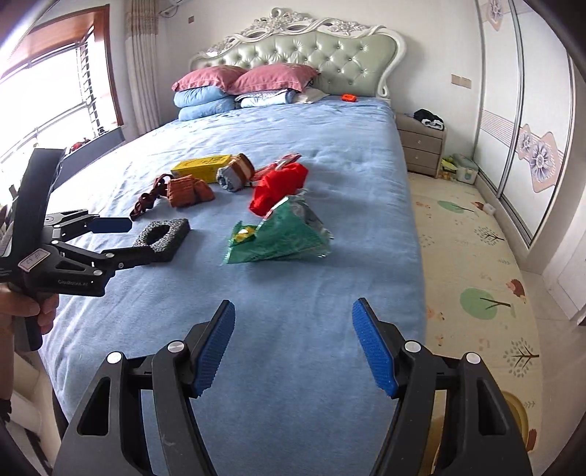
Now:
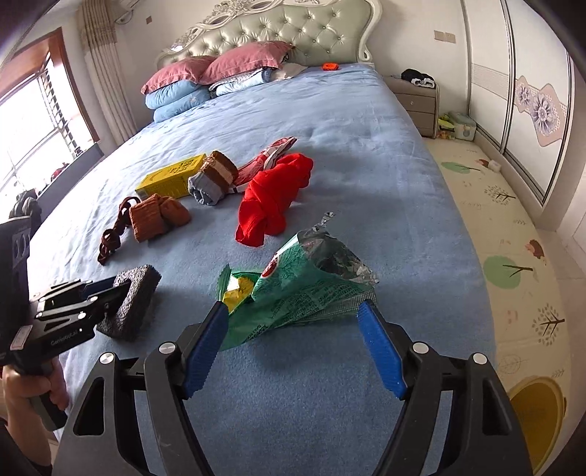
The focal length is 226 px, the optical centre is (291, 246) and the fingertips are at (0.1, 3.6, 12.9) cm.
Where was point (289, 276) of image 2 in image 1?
[279, 219]
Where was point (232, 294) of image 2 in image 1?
[241, 235]
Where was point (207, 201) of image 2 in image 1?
[229, 187]
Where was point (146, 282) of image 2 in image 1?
[182, 229]
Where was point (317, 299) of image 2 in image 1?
[295, 243]
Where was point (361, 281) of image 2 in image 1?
[322, 236]
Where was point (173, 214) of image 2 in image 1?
[202, 191]
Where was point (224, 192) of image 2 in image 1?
[243, 184]
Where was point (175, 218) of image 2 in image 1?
[203, 195]
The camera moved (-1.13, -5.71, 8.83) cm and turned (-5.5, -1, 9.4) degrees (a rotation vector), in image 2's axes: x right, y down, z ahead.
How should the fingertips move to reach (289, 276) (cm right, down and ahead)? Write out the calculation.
In image 1: (279, 219)
Lens distortion: small
Corrected for the turn = (279, 219) rotated by (5.5, 1, -9.4) degrees = (277, 199)
Disparity in y = 199 − 276 = -77 px
Pixels from centre = 199 − 246 = -47 px
Depth = (focal length × move down − pixels from centre × move ahead) ÷ disparity = (226 × (-5.71) − (-47) × 8.83) ÷ (-77) = (-1290.46 − (-415.01)) ÷ (-77) = -875.45 ÷ (-77) = 11.4 cm
Right of the camera = (x − centre x) × depth ÷ focal length = (289 − 291) × 11.4 ÷ 226 = -0.1 cm
Down from the camera = (y − centre y) × depth ÷ focal length = (276 − 246) × 11.4 ÷ 226 = 1.5 cm
From the fingertips = (right, down, depth) − fingertips = (-0.1, 1.5, 11.4) − (0.1, 3.6, 12.9) = (-0.2, -2.1, -1.5) cm
Would closing now pinch that exact spot? no
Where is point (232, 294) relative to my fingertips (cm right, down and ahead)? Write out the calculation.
In image 1: (241, 235)
Lens distortion: small
Corrected for the turn = (241, 235) rotated by (5.5, 1, -9.4) degrees = (242, 221)
Disparity in y = 221 − 294 = -73 px
Pixels from centre = 221 − 246 = -25 px
Depth = (focal length × move down − pixels from centre × move ahead) ÷ disparity = (226 × (-5.71) − (-25) × 8.83) ÷ (-73) = (-1290.46 − (-220.75)) ÷ (-73) = -1069.71 ÷ (-73) = 14.7 cm
Right of the camera ≈ -4.0 cm
Down from the camera ≈ 3.3 cm
From the fingertips = (right, down, depth) − fingertips = (-4.0, 3.3, 14.7) − (0.1, 3.6, 12.9) = (-4.1, -0.3, 1.8) cm
Would closing now pinch that exact spot? no
